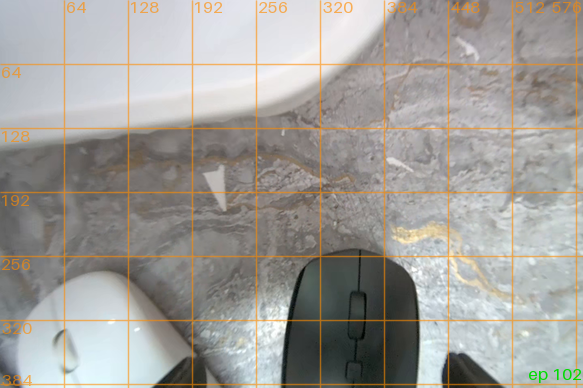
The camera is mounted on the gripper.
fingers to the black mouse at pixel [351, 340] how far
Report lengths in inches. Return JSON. {"answer_in": 0.8}
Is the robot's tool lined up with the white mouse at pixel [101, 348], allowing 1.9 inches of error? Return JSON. {"answer": false}
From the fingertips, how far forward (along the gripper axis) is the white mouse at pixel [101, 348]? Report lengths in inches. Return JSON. {"answer_in": 0.6}
